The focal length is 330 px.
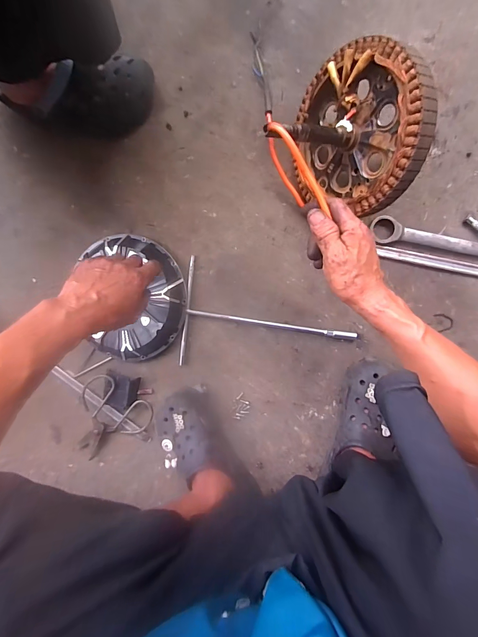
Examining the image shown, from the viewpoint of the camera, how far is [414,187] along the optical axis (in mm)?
519

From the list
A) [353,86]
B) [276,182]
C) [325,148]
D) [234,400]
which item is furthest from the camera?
[234,400]

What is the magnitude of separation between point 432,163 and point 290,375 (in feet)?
1.32

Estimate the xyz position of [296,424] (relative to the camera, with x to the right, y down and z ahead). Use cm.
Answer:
(9.8, 18.2, 57.3)

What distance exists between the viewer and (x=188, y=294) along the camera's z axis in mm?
583

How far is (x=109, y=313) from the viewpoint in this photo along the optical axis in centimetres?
36.9

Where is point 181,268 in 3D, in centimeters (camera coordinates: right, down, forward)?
(-10.0, -8.6, 57.7)

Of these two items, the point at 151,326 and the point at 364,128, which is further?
the point at 151,326

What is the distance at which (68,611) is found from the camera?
214 mm

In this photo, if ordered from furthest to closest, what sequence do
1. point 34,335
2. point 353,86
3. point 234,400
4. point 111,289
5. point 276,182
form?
point 234,400 > point 276,182 > point 353,86 > point 111,289 > point 34,335

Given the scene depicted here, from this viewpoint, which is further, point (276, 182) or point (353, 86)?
point (276, 182)

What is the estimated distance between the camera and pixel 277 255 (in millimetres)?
556

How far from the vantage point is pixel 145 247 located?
0.57 m

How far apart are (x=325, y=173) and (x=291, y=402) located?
0.37m

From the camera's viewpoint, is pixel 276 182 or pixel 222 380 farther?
pixel 222 380

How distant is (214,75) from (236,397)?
541mm

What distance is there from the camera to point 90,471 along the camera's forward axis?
65.8 cm

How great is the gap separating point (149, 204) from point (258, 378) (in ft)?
1.18

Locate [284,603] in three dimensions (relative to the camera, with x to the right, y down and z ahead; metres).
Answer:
(0.032, 0.197, 0.231)

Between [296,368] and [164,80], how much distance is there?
528 mm

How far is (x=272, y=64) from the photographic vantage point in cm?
52.1

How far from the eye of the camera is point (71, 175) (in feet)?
1.95

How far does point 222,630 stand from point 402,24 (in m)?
0.75
